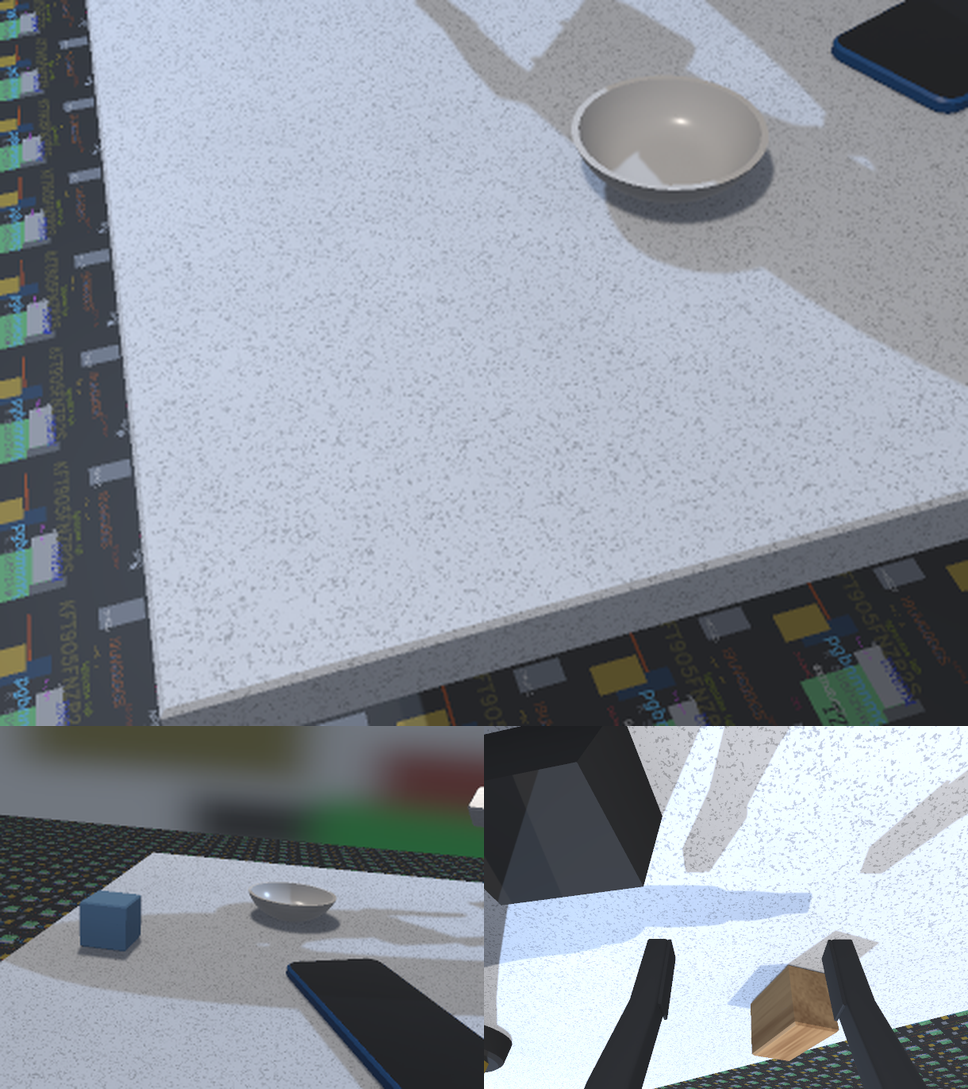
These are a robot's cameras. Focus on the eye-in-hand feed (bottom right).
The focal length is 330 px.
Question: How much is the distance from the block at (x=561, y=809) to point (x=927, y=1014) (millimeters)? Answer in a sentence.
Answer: The distance from the block at (x=561, y=809) to point (x=927, y=1014) is 271 millimeters.

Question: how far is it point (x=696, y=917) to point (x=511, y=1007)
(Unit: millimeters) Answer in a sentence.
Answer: The segment joining point (x=696, y=917) and point (x=511, y=1007) has a length of 185 millimeters.

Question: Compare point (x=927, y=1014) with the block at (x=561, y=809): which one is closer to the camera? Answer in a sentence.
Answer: Comparing point (x=927, y=1014) with the block at (x=561, y=809), the nearer to the camera is the block at (x=561, y=809).

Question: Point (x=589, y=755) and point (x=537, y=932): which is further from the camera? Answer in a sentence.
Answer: Of the two, point (x=589, y=755) and point (x=537, y=932), the farther is point (x=537, y=932).

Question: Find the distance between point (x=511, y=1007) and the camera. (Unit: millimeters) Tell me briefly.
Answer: The distance from the camera to point (x=511, y=1007) is 255 millimeters.

